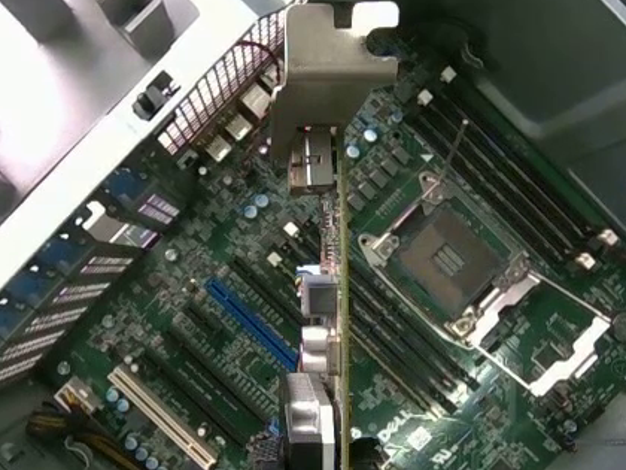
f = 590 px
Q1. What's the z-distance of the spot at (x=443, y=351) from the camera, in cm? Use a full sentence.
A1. The camera sees the spot at (x=443, y=351) at a depth of 37.7 cm.

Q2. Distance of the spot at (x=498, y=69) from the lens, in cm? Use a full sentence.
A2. The z-distance from the camera to the spot at (x=498, y=69) is 36.4 cm.

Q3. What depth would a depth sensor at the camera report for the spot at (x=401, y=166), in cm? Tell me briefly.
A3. The spot at (x=401, y=166) is at a depth of 38.3 cm.

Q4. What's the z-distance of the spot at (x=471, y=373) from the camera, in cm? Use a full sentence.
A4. As far as I can tell, the spot at (x=471, y=373) is 37.9 cm from the camera.

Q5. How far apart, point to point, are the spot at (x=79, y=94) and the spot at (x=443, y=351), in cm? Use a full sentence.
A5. Measured in 3D, the distance from the spot at (x=79, y=94) to the spot at (x=443, y=351) is 29.1 cm.

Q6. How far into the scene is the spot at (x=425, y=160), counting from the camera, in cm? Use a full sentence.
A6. The picture puts the spot at (x=425, y=160) at a depth of 38.4 cm.

